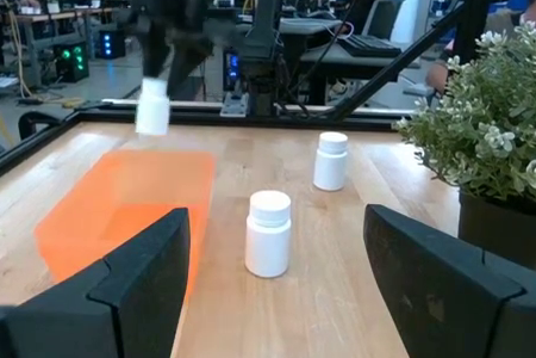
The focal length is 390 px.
In a straight line, how far is the orange basket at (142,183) from the fingertips? Measure in millimetres. Roughly is fine. Say it as you would aloud.
three hundred seventy-one millimetres
What is the projected distance from the fingertips to the bottle at (268,220) along the approach direction? Measure in millimetres. Roughly is fine. Say it as you would aloud.
one hundred ninety-two millimetres
